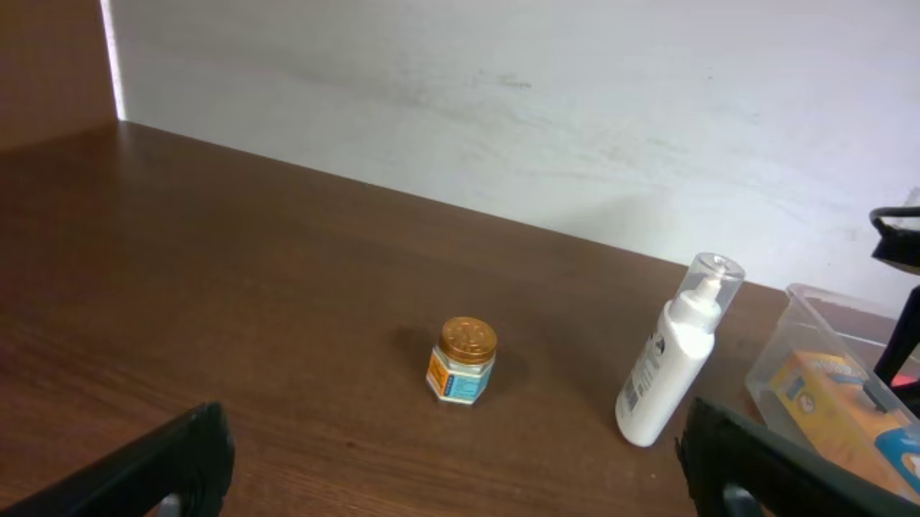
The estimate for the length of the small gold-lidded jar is fifty-nine millimetres.
